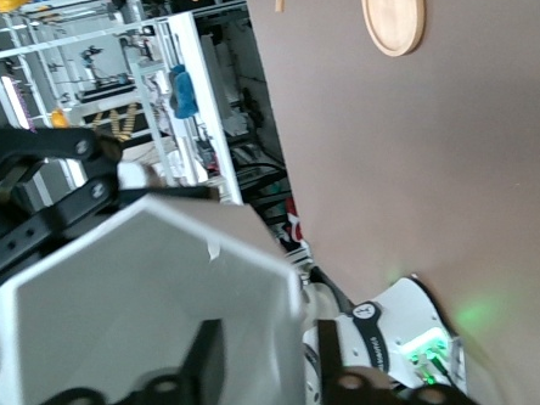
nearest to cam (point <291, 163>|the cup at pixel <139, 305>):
the cup at pixel <139, 305>
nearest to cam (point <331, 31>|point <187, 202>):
point <187, 202>
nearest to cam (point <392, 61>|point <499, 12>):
point <499, 12>
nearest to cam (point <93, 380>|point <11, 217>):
point <93, 380>
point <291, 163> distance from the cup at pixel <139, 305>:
131 cm
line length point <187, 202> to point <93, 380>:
7 cm
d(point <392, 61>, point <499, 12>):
24 cm
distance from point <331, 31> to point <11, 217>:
79 cm
